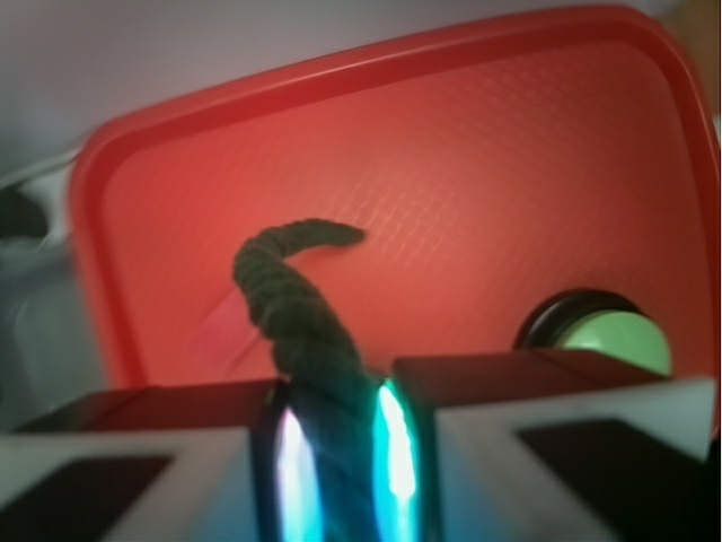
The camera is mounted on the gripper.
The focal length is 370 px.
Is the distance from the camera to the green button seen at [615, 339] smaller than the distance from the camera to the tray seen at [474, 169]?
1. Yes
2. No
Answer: 1
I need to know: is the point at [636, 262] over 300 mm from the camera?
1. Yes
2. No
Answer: 2
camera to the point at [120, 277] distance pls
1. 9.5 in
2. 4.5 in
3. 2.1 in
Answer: 1
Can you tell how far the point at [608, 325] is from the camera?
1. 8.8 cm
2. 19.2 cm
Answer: 2
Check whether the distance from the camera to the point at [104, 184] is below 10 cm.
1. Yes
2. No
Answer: 2
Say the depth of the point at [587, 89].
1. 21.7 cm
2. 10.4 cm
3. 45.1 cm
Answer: 1
